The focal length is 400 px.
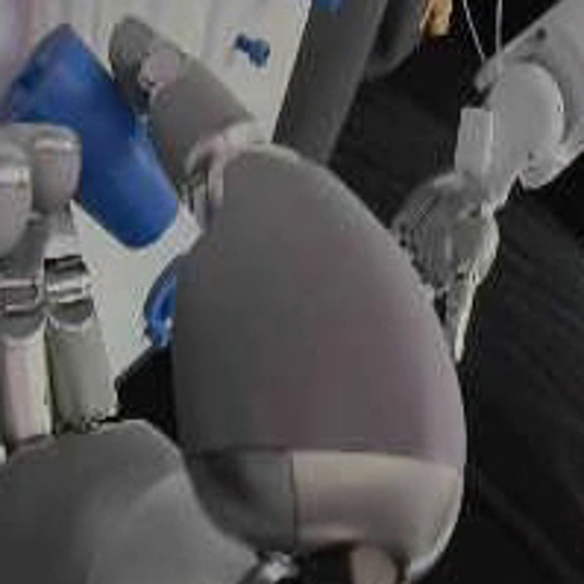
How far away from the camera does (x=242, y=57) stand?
0.760 ft

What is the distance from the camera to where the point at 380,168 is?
2024mm

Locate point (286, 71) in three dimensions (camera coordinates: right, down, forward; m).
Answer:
(0.002, -0.147, 0.324)

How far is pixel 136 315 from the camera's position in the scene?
30.5 centimetres

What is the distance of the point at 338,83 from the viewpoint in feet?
1.833

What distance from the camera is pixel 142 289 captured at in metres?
0.286

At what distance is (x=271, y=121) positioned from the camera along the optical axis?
356mm

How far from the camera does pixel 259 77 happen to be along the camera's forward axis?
276mm

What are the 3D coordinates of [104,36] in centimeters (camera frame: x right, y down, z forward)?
(-6.7, -7.8, 12.4)

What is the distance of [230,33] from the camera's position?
20.2 centimetres

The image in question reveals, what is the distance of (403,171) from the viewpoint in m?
2.121
